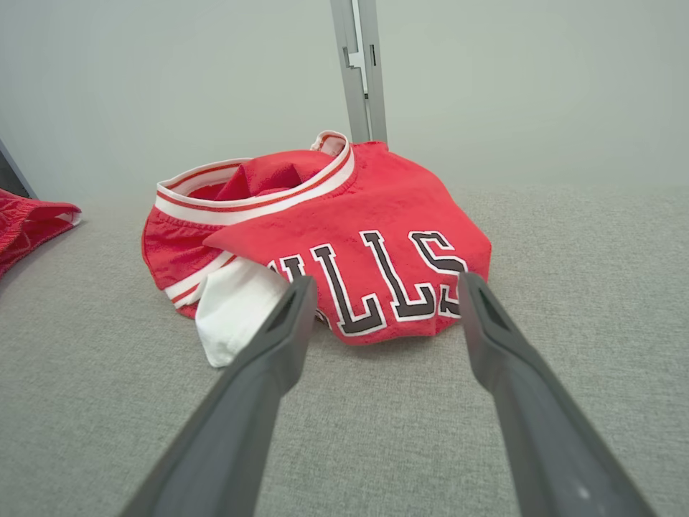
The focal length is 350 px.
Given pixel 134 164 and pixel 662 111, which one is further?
pixel 134 164

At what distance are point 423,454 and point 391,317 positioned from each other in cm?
7.0

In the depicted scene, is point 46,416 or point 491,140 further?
point 491,140

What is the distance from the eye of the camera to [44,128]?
0.946 m

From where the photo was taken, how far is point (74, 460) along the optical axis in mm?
203

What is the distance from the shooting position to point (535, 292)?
0.781 feet

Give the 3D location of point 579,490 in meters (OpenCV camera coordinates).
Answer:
(0.036, 0.036, 0.051)

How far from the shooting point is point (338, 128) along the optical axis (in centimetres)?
75.2

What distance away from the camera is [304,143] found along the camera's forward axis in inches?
31.03

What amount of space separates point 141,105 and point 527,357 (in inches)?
39.19

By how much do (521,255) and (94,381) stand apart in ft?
1.049

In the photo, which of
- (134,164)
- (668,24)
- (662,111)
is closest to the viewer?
(668,24)

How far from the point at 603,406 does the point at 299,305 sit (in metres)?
0.174

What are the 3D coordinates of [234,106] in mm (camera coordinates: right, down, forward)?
(-238, -330, 785)

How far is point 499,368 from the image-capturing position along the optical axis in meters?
0.076

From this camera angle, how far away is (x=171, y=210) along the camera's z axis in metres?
0.268

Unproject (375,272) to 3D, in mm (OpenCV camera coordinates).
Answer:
(18, 8, 208)

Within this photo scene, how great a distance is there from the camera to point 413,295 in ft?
0.660

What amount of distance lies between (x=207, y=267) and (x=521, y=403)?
0.825 feet

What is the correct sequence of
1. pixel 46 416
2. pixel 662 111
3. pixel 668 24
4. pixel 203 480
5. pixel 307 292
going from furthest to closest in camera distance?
pixel 662 111 > pixel 668 24 > pixel 46 416 > pixel 307 292 > pixel 203 480

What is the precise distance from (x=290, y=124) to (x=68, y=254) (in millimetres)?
504

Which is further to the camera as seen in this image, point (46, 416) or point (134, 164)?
point (134, 164)

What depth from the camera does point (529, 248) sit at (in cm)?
27.9
